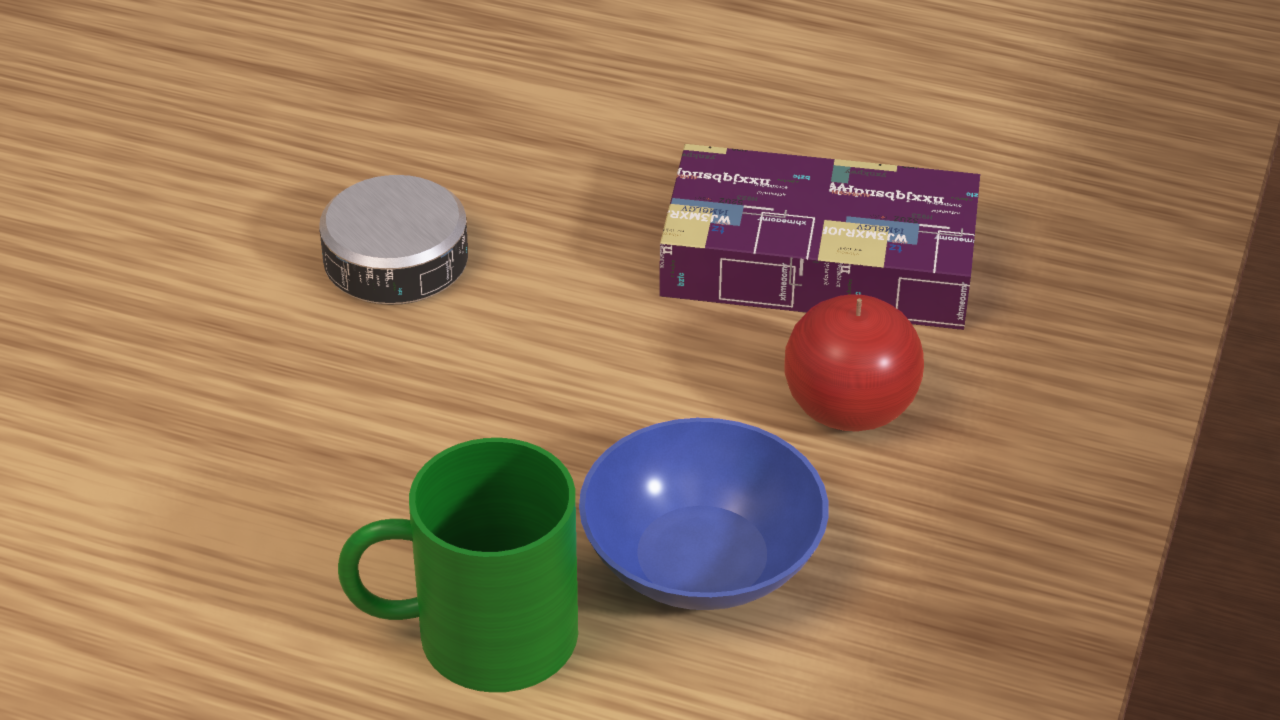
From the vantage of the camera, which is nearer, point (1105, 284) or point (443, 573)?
point (443, 573)

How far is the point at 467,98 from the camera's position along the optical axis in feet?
4.950

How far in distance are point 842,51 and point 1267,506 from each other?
0.775 metres

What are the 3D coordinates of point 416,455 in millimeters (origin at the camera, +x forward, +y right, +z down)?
(1268, -120, 51)

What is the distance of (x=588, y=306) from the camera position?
4.459 feet

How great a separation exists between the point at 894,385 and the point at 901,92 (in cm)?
33.2

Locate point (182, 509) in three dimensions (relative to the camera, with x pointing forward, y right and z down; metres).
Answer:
(1.237, -0.240, 0.079)

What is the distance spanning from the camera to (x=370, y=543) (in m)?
1.115

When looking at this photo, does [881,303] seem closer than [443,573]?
No

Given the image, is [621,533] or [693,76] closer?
[621,533]

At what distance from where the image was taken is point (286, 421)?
1287mm

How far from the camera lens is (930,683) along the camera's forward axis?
1.152 m

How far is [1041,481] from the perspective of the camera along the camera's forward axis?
1.255 m

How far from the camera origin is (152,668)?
45.56 inches

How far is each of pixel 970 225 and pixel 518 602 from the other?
39.6 centimetres

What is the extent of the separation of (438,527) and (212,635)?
128 mm

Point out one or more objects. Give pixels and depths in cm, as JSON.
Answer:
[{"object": "box", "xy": [819, 233], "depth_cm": 134.4}, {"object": "mug", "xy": [477, 594], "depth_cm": 110.0}]

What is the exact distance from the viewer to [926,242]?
1338 mm
